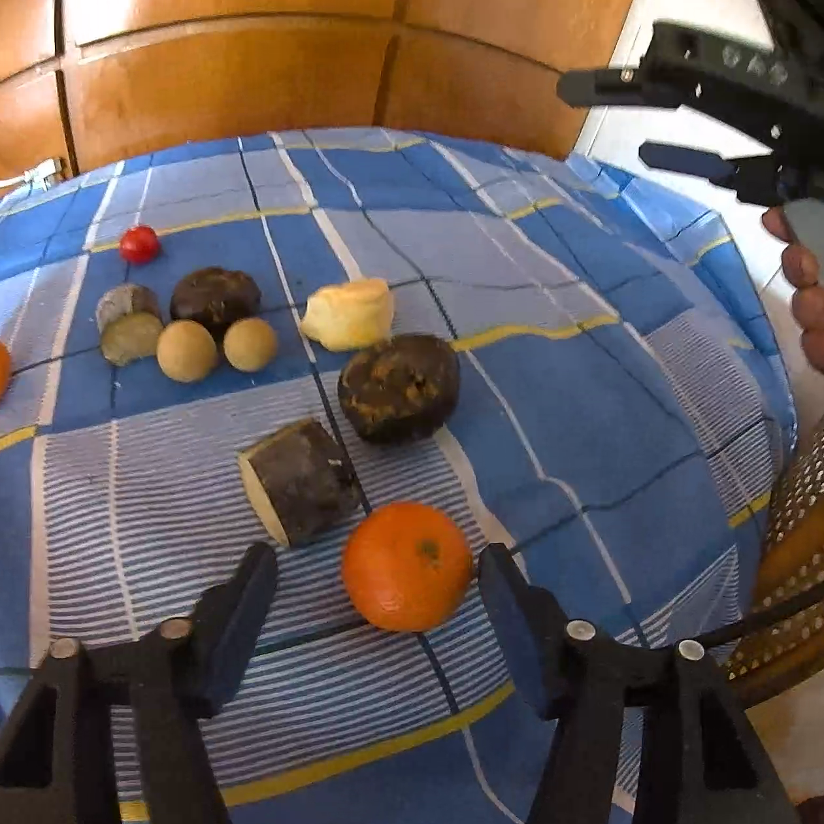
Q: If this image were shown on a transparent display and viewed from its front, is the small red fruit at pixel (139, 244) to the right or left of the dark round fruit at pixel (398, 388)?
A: left
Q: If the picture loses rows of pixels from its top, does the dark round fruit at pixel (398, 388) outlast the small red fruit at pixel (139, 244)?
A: yes
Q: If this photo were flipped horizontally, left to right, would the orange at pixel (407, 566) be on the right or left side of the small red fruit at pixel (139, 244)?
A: left
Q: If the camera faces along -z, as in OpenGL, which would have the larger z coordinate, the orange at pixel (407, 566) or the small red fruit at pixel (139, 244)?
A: the orange
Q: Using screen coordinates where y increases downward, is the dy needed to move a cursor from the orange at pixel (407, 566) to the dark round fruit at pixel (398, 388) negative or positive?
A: negative
